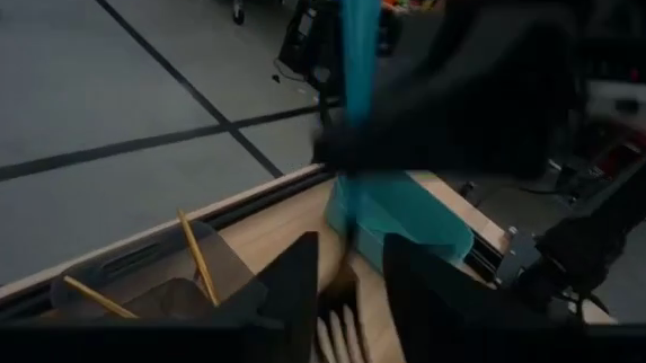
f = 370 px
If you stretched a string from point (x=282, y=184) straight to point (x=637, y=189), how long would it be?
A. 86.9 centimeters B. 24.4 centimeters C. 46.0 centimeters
C.
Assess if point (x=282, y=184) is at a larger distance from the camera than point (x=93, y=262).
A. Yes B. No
A.
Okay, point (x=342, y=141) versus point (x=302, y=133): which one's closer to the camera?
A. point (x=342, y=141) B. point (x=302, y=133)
A.
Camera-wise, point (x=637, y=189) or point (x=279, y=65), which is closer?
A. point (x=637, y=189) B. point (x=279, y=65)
A.
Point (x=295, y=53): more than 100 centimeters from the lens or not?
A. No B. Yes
B.
